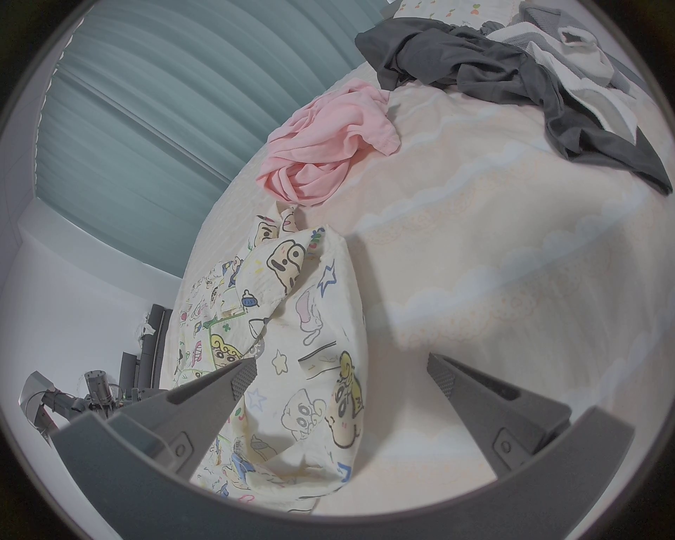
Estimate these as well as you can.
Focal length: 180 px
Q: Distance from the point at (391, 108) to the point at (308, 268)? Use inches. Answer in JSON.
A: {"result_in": 10.7}
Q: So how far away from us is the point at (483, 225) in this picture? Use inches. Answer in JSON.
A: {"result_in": 3.5}
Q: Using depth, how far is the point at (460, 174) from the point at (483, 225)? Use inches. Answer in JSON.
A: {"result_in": 2.0}
